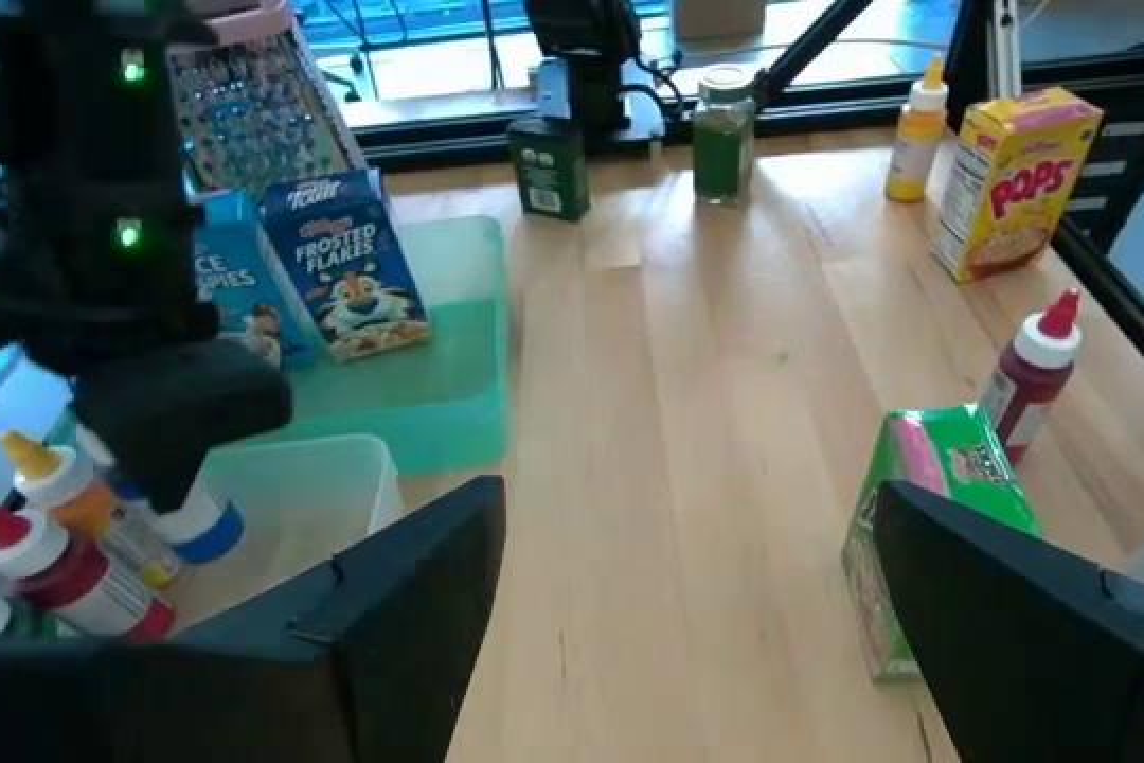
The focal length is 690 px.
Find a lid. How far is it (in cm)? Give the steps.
Position in the image: (1049, 331)
Edge pixels: (1040, 313), (1073, 360)
Size in the image = √((1073 - 1040)² + (360 - 313)²) = 57 px
True size ≈ 2.8 cm
Depth = focal length · true size / size in the image = 690 · 2.8 / 57 = 33.9 cm
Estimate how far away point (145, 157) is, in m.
0.252
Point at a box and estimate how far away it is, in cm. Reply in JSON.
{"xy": [1026, 138], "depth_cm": 44.2}
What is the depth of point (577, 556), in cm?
38.3
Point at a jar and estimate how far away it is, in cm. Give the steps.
Position in the image: (725, 115)
Edge pixels: (724, 66), (724, 202)
Size in the image = 202 - 66 = 136 px
True size ≈ 11.0 cm
Depth = focal length · true size / size in the image = 690 · 11.0 / 136 = 55.8 cm
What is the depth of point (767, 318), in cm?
50.8
